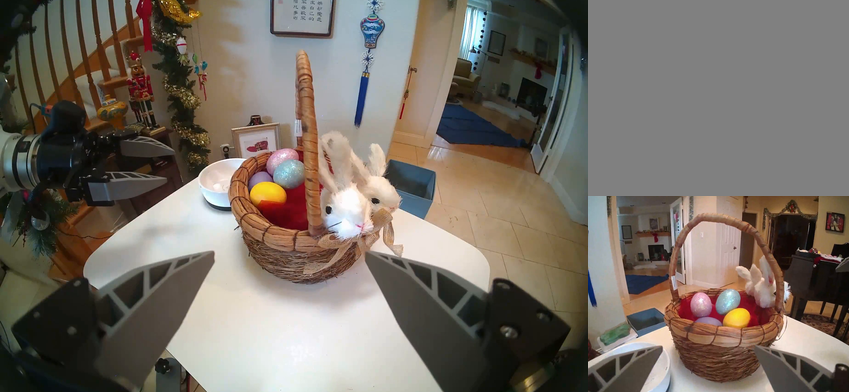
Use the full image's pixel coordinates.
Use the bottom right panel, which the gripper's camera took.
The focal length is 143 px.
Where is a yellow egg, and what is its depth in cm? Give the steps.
Pixel: (736, 318)
Endpoints: (725, 315), (750, 320)
Size in pixels = sqrt((750 - 725)^2 + (320 - 315)^2) = 25 px
Actual size ≈ 4.2 cm
Depth = focal length * actual size / size in pixels = 143 * 4.2 / 25 = 24.0 cm
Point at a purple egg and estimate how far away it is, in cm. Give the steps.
Pixel: (708, 321)
Endpoints: (698, 319), (721, 323)
Size in pixels = sqrt((721 - 698)^2 + (323 - 319)^2) = 23 px
Actual size ≈ 4.1 cm
Depth = focal length * actual size / size in pixels = 143 * 4.1 / 23 = 25.5 cm
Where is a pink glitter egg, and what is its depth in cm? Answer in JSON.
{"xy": [701, 304], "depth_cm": 25.6}
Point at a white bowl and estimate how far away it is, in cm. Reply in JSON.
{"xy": [654, 376], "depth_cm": 26.1}
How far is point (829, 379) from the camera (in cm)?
5.4
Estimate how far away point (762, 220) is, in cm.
425.7
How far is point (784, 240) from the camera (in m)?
4.423
